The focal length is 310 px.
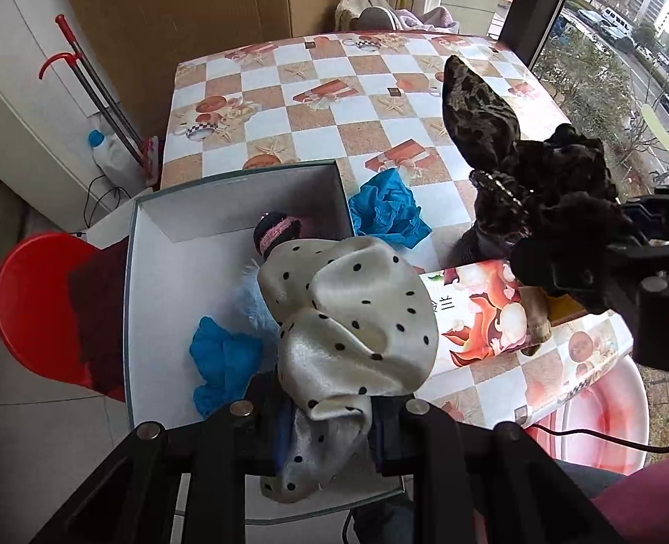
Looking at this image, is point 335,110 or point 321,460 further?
point 335,110

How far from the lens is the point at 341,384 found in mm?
73

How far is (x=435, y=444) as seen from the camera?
0.063m

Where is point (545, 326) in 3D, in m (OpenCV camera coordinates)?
(0.220, 0.057, 0.267)

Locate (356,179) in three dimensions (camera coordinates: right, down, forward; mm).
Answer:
(28, -117, 383)

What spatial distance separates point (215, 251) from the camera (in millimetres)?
341

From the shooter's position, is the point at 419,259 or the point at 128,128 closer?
the point at 419,259

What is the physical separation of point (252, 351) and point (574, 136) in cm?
27.6

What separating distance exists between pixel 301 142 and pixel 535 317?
0.365 meters

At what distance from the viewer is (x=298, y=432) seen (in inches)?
3.23

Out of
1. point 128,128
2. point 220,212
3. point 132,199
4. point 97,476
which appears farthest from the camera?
point 132,199

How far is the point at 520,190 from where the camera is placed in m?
0.089

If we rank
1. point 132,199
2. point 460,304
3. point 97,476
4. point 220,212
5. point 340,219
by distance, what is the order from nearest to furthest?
point 97,476, point 460,304, point 340,219, point 220,212, point 132,199

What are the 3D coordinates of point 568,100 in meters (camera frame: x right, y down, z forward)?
(2.458, -1.770, 2.164)

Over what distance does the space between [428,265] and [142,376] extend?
0.317 metres

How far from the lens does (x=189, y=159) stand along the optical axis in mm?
390

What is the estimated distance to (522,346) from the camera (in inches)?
10.25

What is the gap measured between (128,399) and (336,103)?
1.526 ft

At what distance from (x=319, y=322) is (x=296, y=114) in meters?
0.429

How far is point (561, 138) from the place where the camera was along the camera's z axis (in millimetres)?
79

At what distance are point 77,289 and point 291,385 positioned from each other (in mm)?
705

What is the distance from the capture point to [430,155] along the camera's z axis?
40.2cm

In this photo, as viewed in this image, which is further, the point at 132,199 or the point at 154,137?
the point at 154,137
